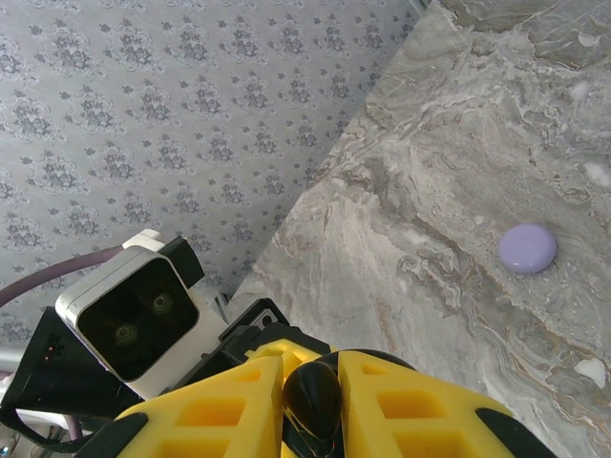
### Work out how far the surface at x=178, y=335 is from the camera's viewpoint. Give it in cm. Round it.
17 centimetres

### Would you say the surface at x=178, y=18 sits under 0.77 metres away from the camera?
yep

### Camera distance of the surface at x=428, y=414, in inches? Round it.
3 inches

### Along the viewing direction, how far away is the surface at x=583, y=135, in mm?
372 millimetres

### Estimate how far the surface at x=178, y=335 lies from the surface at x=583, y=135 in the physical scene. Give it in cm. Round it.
42 centimetres

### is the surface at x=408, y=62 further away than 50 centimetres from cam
yep

